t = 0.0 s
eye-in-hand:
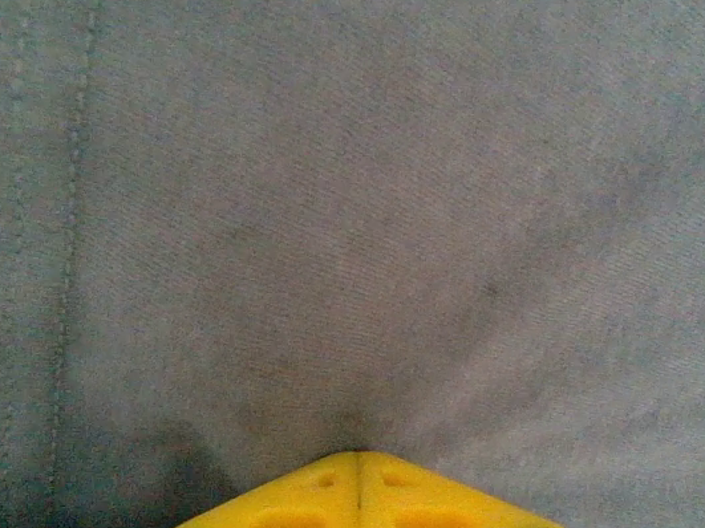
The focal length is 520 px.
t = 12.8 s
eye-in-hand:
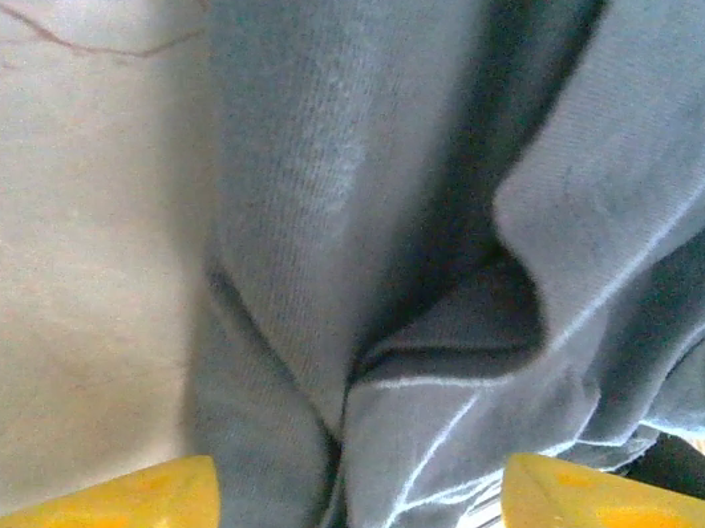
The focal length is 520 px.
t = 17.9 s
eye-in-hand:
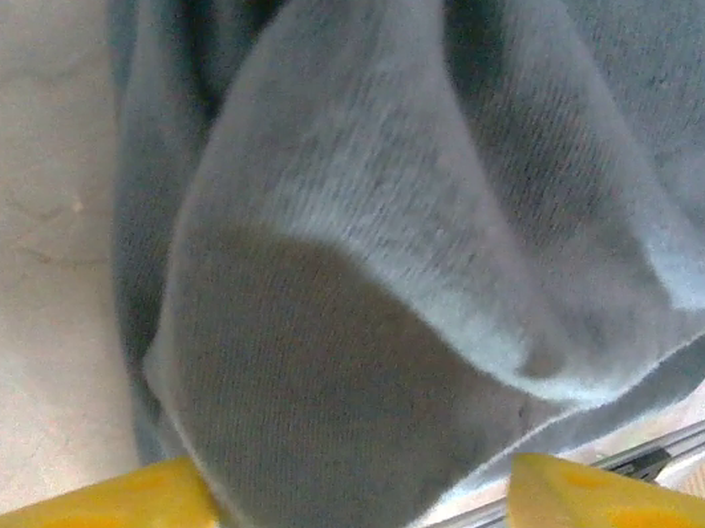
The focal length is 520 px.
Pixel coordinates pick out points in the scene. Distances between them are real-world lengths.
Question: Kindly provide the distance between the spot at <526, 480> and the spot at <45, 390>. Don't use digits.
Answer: ten centimetres

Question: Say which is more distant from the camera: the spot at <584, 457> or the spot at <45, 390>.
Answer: the spot at <584, 457>

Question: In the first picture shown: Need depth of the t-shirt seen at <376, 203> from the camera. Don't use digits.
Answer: eight centimetres

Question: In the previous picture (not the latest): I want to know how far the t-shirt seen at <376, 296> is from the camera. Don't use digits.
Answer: eight centimetres

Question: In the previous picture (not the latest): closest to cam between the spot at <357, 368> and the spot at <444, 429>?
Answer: the spot at <357, 368>

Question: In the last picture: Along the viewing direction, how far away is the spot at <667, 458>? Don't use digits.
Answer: forty-seven centimetres

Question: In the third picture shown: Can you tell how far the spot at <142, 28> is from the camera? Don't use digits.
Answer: eight centimetres

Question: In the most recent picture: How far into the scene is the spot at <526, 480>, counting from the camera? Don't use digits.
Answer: eight centimetres

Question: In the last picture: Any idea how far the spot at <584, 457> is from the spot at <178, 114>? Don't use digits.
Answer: thirty-six centimetres

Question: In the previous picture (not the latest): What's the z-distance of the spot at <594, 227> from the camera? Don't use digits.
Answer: eight centimetres

